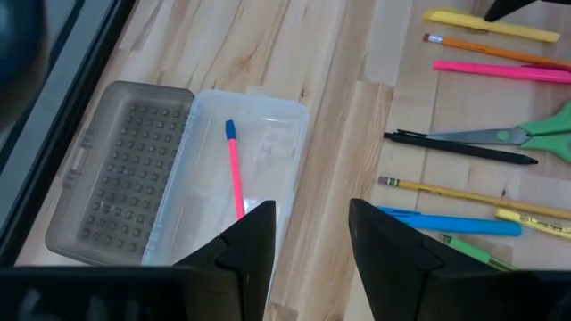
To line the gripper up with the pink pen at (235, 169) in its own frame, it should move 7.0 centimeters left and 6.3 centimeters down.
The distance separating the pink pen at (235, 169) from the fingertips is 22.8 centimeters.
